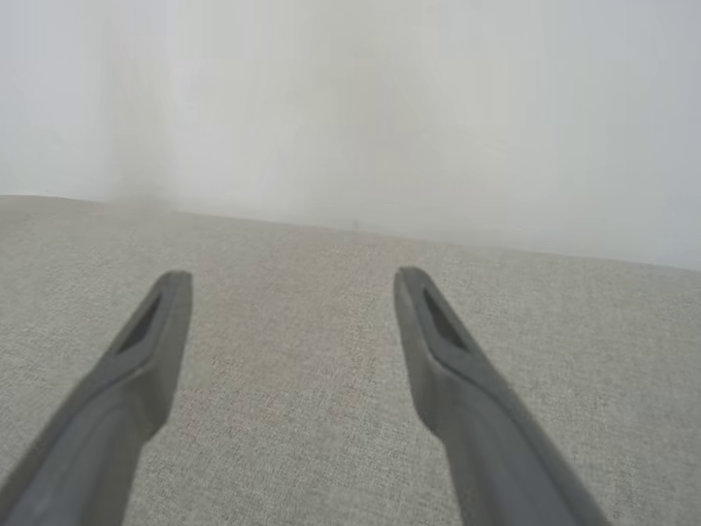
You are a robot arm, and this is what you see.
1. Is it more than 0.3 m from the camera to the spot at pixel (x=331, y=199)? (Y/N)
Y
